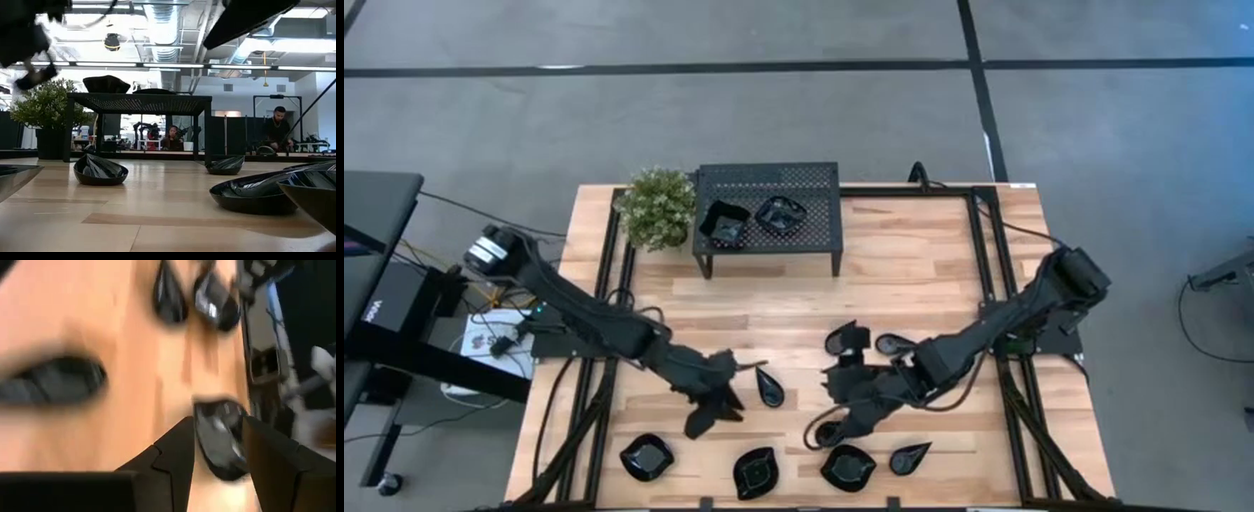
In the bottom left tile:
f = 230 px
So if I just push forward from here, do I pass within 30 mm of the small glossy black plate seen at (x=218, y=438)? no
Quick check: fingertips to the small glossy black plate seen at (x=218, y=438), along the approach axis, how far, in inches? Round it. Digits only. 4
